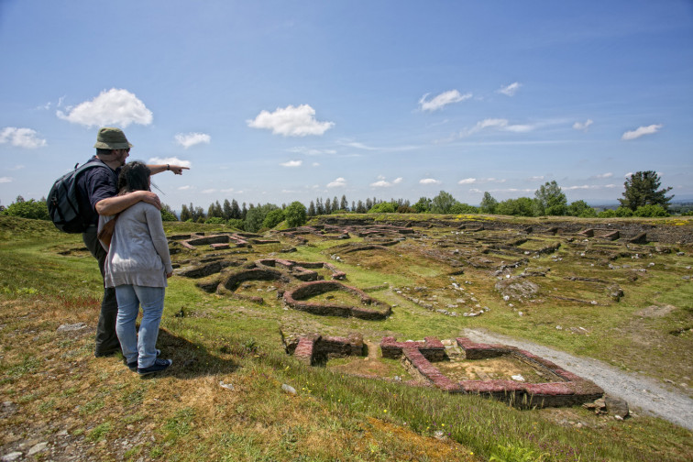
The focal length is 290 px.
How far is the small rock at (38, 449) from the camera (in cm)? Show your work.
Endpoints: (26, 453), (48, 443)
Physical size ~ 18.2 cm
Size in pixels = sqrt((48 - 26)**2 + (453 - 443)**2) = 24 px
Distance = focal length * physical size / size in pixels = 290 * 18.2 / 24 = 219.9 cm
